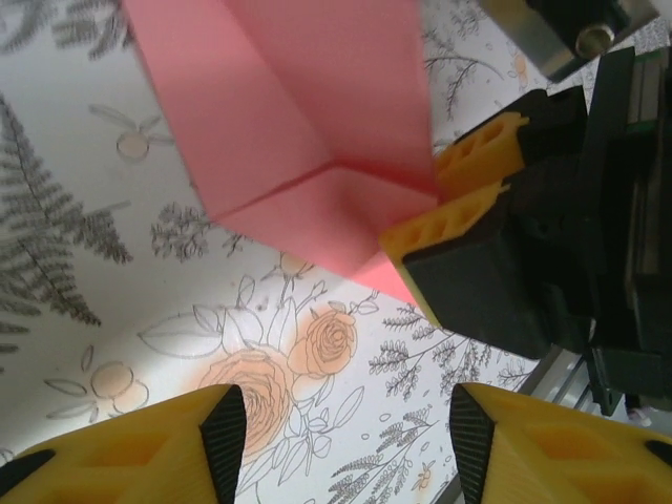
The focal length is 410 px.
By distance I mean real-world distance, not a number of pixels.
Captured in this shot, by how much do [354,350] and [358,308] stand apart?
0.018 metres

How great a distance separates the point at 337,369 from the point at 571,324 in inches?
3.49

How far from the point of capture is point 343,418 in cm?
17.1

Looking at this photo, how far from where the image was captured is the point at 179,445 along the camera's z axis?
0.065 m

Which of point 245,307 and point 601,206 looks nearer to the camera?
point 601,206

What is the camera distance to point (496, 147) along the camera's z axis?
0.455ft

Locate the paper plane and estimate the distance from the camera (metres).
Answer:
[303,127], 0.154 metres

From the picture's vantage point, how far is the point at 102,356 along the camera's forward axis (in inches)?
4.47

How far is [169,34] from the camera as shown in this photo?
0.122 metres

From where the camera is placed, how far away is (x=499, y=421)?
70 mm

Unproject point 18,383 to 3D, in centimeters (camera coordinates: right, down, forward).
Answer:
(-8.1, 3.3, 10.2)

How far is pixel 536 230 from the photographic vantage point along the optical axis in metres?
0.100

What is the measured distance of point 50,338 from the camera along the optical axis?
0.348ft

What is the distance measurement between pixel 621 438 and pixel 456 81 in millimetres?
191

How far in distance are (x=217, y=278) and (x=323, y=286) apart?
0.044 meters

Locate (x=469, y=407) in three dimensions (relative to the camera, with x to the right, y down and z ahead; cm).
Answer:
(2.6, 3.1, 8.0)

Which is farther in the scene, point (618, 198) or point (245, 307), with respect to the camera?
point (245, 307)

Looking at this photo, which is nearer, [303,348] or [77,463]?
[77,463]
